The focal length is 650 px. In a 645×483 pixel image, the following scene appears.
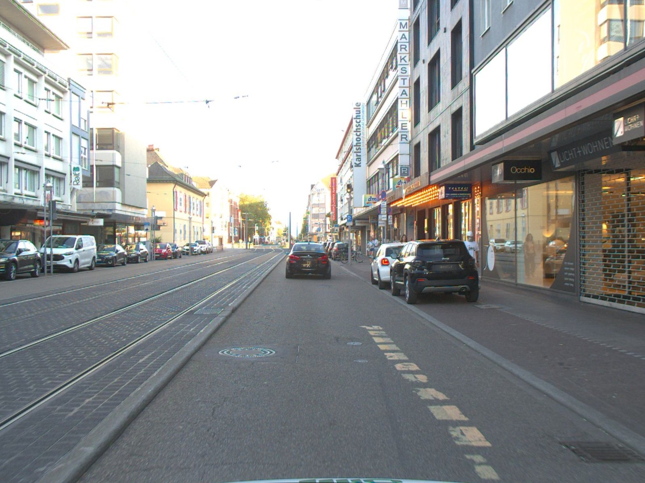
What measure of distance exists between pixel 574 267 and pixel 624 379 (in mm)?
9196

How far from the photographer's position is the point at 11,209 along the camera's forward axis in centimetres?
3556

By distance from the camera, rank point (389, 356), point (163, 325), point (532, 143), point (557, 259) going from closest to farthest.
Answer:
point (389, 356) < point (163, 325) < point (532, 143) < point (557, 259)

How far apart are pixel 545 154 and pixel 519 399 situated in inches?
441

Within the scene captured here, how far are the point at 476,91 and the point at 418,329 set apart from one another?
12.4 m

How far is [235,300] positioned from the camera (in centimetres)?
1597

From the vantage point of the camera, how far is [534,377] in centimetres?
752

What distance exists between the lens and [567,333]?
10773 mm

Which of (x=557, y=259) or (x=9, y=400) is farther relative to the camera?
(x=557, y=259)

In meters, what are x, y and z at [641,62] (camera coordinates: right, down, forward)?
(4.65, -2.48, 9.52)

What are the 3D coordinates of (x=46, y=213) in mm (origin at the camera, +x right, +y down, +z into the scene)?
(-16075, -1555, 37820)

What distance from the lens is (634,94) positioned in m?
9.74

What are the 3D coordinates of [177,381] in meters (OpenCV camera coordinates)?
(-1.56, 1.44, 6.98)

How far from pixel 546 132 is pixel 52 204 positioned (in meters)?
33.7

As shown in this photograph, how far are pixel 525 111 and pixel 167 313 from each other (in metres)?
10.3

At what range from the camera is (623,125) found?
1068 cm

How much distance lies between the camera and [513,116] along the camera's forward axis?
1787 cm

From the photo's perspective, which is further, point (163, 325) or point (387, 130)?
point (387, 130)

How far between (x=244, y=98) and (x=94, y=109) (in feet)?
140

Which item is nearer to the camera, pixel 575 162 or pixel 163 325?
pixel 163 325

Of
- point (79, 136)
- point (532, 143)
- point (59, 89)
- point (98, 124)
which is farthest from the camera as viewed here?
point (98, 124)

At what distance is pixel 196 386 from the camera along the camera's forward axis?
6883 mm

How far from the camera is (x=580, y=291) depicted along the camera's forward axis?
15.7 metres
